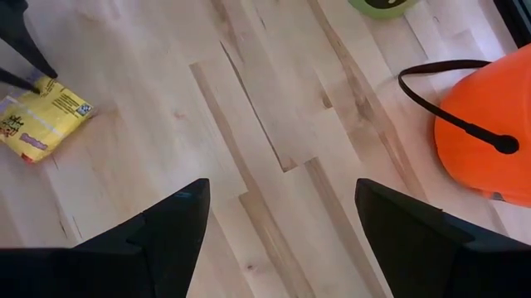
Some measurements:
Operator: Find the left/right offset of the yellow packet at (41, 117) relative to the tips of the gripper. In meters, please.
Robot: Left 0.236m
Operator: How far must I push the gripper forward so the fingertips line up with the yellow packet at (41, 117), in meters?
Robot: ~0.167m
